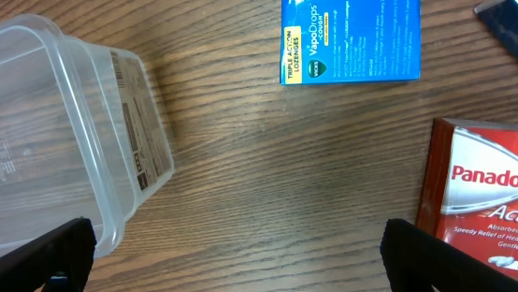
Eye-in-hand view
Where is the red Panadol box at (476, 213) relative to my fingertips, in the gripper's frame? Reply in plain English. In the end effector's own frame, reaching the red Panadol box at (476, 213) takes a move of 5.6 inches right, 1.9 inches down and 2.7 inches forward.
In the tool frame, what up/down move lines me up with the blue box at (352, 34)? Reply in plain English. The up/down move of the end effector in its own frame that lines it up with the blue box at (352, 34) is 1.8 inches up.
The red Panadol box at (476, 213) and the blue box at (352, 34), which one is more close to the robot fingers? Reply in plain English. Given the red Panadol box at (476, 213) and the blue box at (352, 34), the closer one to the gripper is the blue box.
